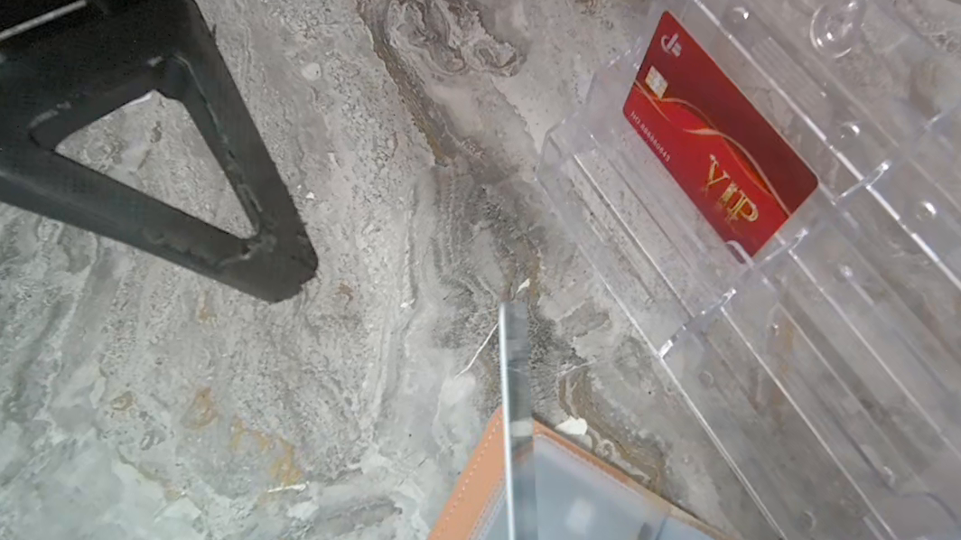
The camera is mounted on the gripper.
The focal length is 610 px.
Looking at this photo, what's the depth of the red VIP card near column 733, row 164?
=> 236 millimeters.
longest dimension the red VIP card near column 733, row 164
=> Around 85 millimeters, longest side.
